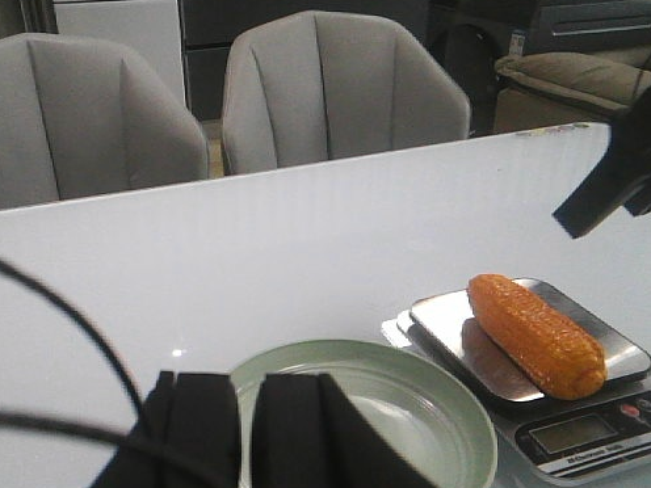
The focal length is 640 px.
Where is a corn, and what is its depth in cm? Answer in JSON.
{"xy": [558, 354], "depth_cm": 43.1}
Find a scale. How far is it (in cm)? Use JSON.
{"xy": [574, 442], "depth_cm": 42.6}
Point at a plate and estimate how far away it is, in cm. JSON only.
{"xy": [419, 407], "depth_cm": 48.2}
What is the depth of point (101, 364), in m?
0.570
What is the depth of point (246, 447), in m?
0.432
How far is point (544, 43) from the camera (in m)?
1.937
